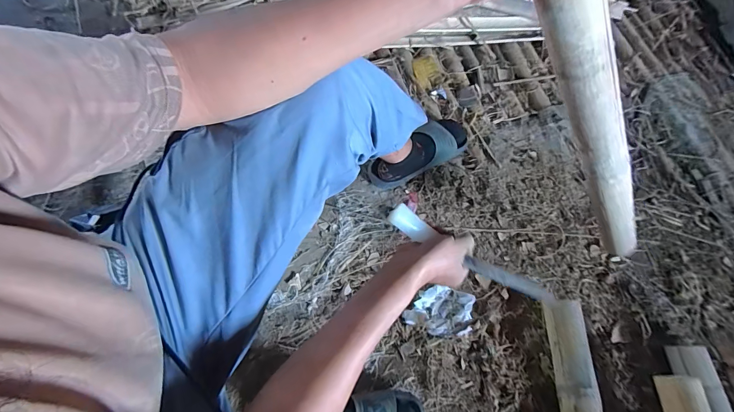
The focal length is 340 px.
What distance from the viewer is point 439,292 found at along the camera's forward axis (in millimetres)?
781

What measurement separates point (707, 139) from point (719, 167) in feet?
0.31

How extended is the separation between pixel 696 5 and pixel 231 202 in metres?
1.65

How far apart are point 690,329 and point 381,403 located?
29.66 inches

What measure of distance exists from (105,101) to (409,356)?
0.68 metres

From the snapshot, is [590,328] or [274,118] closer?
[274,118]

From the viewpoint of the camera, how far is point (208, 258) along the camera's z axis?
1.354 ft

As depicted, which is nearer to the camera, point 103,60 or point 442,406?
point 103,60

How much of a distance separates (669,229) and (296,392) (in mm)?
1025

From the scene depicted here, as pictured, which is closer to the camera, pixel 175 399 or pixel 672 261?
pixel 175 399

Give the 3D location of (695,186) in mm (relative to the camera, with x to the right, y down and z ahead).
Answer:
(911, -53, 953)

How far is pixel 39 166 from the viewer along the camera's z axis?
0.23 metres

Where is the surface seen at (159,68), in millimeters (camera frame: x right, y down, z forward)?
(-178, -118, 295)

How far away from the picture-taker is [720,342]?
0.72 metres

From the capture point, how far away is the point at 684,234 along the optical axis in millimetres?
900

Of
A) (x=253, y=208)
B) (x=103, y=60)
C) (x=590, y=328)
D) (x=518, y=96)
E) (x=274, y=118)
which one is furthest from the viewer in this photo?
(x=518, y=96)

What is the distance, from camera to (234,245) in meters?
0.41

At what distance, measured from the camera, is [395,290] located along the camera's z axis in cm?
42.1

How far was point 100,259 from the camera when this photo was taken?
280 millimetres

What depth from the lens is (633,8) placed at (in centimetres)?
113.6

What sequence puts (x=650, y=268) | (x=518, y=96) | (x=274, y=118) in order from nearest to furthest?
(x=274, y=118), (x=650, y=268), (x=518, y=96)

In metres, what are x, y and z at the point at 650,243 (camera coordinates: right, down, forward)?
(0.730, 0.097, 0.885)

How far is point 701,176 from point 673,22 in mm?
567
